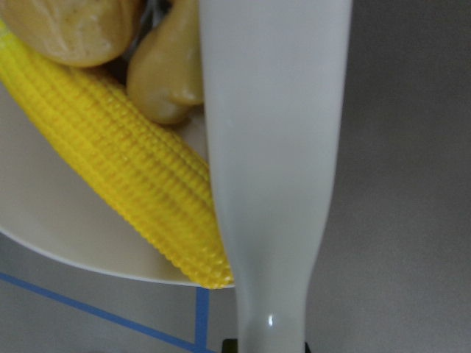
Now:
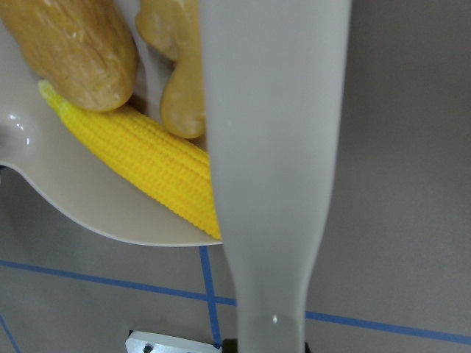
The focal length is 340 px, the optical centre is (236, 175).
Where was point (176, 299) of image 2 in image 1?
[149, 341]
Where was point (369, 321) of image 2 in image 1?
out of view
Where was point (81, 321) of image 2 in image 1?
[15, 336]
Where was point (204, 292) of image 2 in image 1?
[192, 340]
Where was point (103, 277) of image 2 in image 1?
[49, 292]
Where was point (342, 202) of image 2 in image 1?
[454, 267]
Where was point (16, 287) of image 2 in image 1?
out of view
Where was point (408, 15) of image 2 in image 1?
out of view
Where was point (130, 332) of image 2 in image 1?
out of view
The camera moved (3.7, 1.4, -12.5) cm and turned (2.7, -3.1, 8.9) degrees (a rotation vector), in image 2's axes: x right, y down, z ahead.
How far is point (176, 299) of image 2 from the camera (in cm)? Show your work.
In image 1: (149, 341)
Lens distortion: small
Without the rotation = (149, 341) rotated by (-2.7, 3.1, -8.9) degrees = (195, 370)
Disparity in y = 370 - 299 = 71 px
Pixels from centre = 370 - 175 = 195 px
Depth = (focal length * move down - pixels from centre * move ahead) / disparity = (340 * 1.4 - 195 * (-12.5)) / 71 = (476 - (-2437.5)) / 71 = 2913.5 / 71 = 41.0 cm
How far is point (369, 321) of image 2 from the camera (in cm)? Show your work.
In image 1: out of view, so can't triangulate
Depth: about 33.8 cm
